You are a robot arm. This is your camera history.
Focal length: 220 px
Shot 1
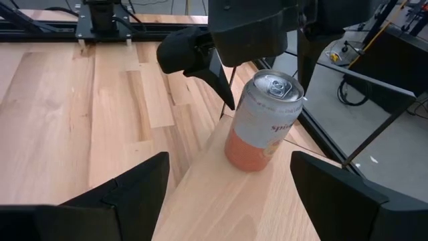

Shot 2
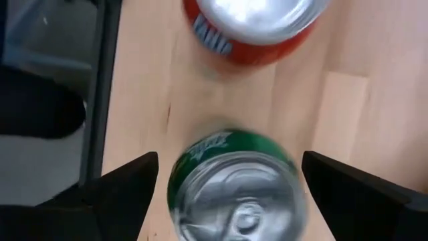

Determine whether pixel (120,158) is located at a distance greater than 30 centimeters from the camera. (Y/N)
N.

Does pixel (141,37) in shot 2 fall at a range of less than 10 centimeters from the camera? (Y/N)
N.

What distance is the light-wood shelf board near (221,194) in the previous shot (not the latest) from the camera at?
~26.5 centimeters.

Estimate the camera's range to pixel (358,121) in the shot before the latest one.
~185.4 centimeters.

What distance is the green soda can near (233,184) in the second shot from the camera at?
~8.5 centimeters.

